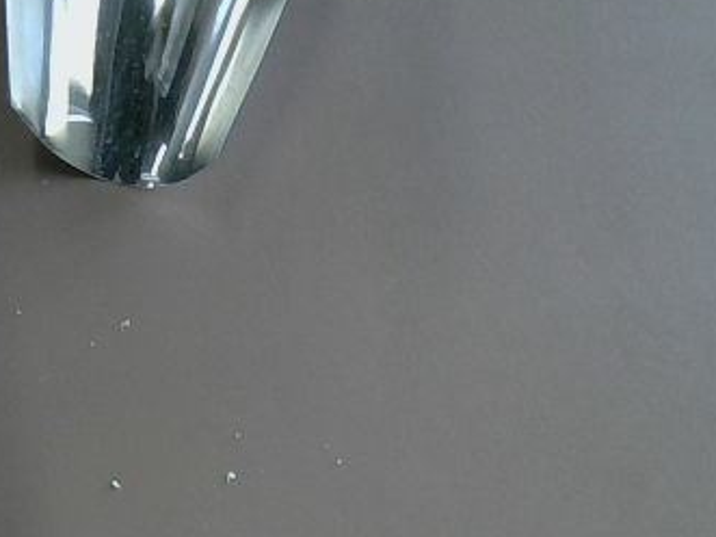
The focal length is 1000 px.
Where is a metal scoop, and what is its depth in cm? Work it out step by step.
Location: (154, 27)
Edge pixels: (7, 42), (269, 42)
Span in pixels = 269 − 7 = 262 px
Actual span ≈ 8.0 cm
Distance from the camera = focal length × actual span / span in pixels = 1000 × 8.0 / 262 = 30.5 cm
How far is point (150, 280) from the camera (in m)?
0.34
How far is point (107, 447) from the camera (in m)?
0.34
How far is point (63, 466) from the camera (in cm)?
34.3
